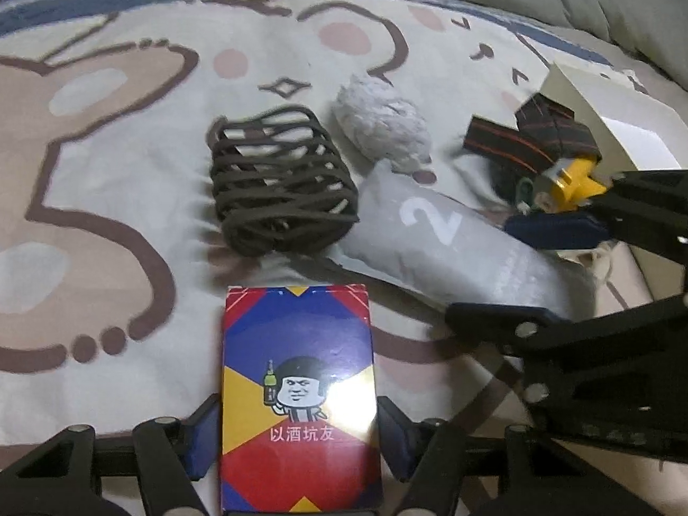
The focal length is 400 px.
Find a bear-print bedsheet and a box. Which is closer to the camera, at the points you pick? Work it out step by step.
Bear-print bedsheet: pixel (55, 260), depth ≈ 17.9 cm
Box: pixel (299, 404), depth ≈ 14.4 cm
Compare the depths: 14.4 < 17.9
Closer to the camera: box
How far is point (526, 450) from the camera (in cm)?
8.2
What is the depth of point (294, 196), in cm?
16.4
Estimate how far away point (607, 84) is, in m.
0.283
